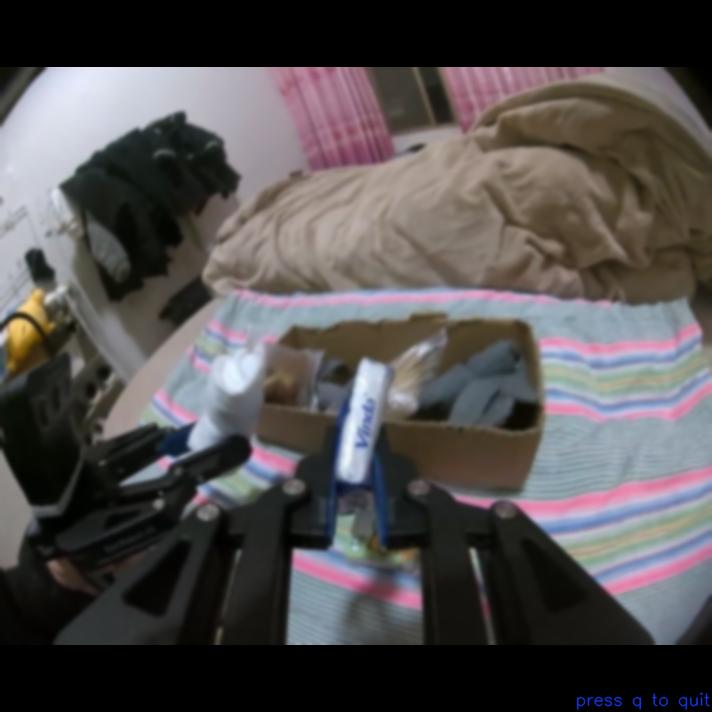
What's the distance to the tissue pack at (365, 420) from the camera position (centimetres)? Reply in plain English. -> The tissue pack at (365, 420) sits 11.2cm from the camera.
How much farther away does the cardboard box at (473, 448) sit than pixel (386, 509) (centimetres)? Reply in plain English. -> The difference in camera distance, the cardboard box at (473, 448) minus pixel (386, 509), is 7.5cm.
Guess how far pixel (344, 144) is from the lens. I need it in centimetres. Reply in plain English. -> The estimated depth of pixel (344, 144) from the camera is 216.4cm.
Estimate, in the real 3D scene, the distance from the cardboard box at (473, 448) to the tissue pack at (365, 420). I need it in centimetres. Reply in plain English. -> The tissue pack at (365, 420) lies at a distance from the cardboard box at (473, 448) of about 7.9cm.
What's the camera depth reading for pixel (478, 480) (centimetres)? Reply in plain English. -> The camera's distance to pixel (478, 480) comes out to 17.1cm.
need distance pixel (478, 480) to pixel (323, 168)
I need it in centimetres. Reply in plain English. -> Pixel (478, 480) and pixel (323, 168) sit about 304.8cm from each other.
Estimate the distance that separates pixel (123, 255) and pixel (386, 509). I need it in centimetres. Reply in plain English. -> Pixel (123, 255) and pixel (386, 509) sit about 137.5cm from each other.
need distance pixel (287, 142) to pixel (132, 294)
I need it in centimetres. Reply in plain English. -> distance from pixel (287, 142) to pixel (132, 294) is roughly 209.3cm
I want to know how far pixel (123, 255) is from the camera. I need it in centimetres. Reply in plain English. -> Relative to the camera, pixel (123, 255) sits at a depth of 85.6cm.
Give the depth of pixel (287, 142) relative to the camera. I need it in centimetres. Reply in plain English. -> Along the camera's viewing axis, pixel (287, 142) is 217.6cm out.
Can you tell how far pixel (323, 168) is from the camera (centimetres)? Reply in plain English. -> The distance from the camera to pixel (323, 168) is 242.4cm.
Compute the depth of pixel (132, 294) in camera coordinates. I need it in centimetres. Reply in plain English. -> The z-distance from the camera to pixel (132, 294) is 128.3cm.
